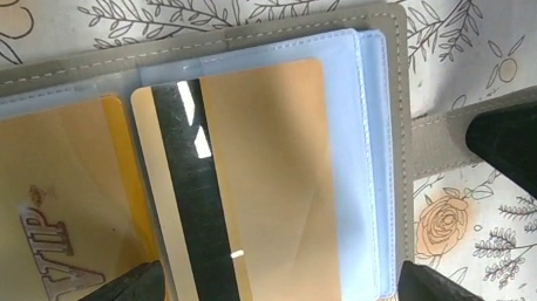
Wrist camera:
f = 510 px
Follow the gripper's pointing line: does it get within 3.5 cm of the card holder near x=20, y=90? No
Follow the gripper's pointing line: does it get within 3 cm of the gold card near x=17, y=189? No
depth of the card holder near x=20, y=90 12.7 cm
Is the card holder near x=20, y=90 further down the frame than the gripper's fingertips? No
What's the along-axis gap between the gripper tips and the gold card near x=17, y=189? 0.6 cm
